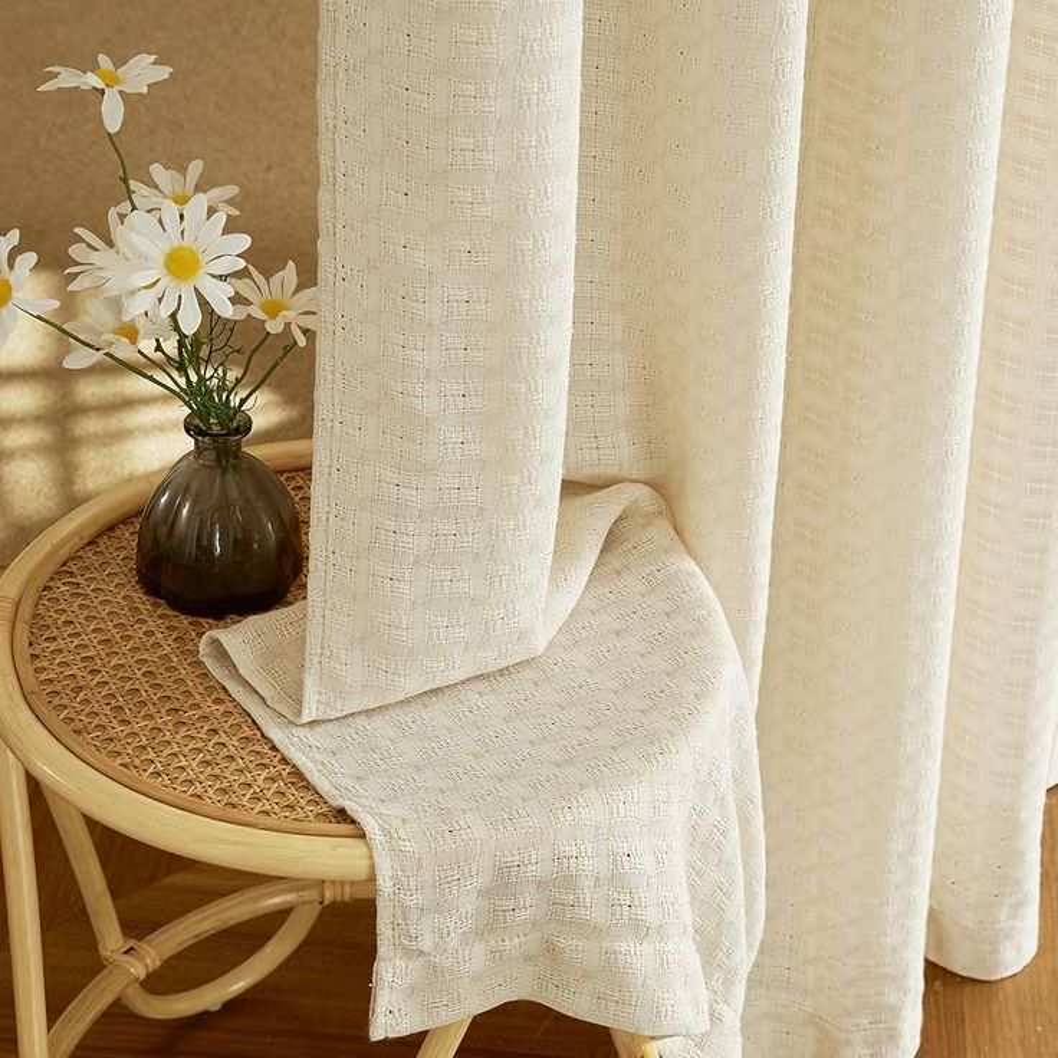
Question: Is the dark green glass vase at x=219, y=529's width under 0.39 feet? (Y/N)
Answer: Y

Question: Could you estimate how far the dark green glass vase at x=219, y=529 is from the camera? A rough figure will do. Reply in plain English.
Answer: Roughly 4 feet.

